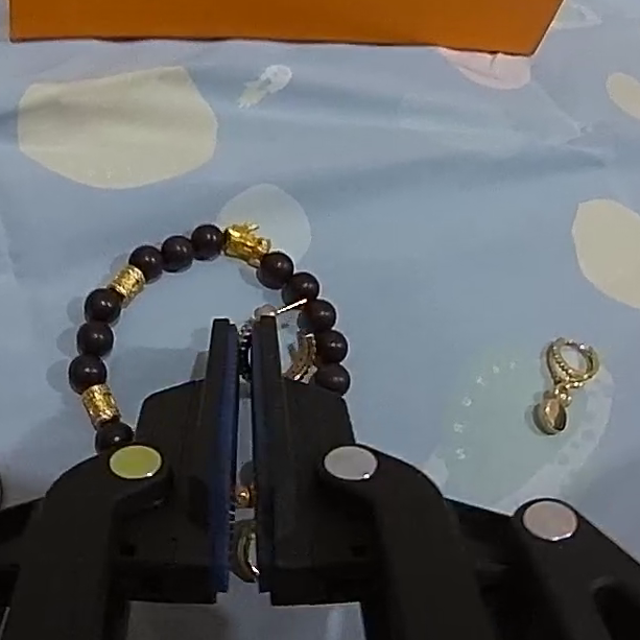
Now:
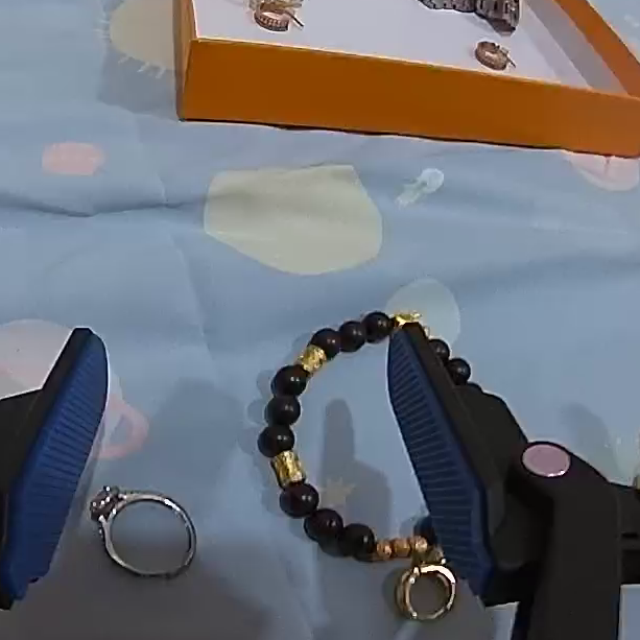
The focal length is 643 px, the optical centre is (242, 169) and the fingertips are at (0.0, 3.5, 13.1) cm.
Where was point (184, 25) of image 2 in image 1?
out of view
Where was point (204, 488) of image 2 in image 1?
[9, 429]
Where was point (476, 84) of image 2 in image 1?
out of view
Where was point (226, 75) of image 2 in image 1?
out of view
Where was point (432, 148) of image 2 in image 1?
[284, 51]
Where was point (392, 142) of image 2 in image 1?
[237, 47]
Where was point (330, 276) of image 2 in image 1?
[153, 187]
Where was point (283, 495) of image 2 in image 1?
[96, 435]
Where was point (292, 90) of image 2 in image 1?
out of view
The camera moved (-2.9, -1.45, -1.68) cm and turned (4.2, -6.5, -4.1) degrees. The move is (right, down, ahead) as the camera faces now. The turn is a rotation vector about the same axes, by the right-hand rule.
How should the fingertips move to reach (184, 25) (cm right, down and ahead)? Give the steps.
In image 1: out of view, so can't triangulate
Estimated depth ≈ 21.8 cm
Right of the camera = (x - centre x) × depth / focal length = (184 - 242) × 21.8 / 643 = -2.0 cm
Down from the camera = (y - centre y) × depth / focal length = (25 - 169) × 21.8 / 643 = -4.9 cm
From the fingertips = (right, down, depth) - fingertips = (-2.0, -4.9, 21.8) - (0.0, 3.5, 13.1) = (-2.0, -8.4, 8.7) cm
If I closed now, would that point be between the fingertips? no
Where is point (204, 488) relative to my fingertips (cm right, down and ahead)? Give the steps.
In image 1: (9, 429)
Lens distortion: too large to triangulate
Estimated depth ≈ 13.1 cm
Right of the camera ≈ -0.9 cm
Down from the camera ≈ 7.1 cm
From the fingertips = (right, down, depth) - fingertips = (-0.9, 7.1, 13.1) - (0.0, 3.5, 13.1) = (-0.9, 3.6, 0.0) cm
If I closed now, would that point be between the fingertips? no
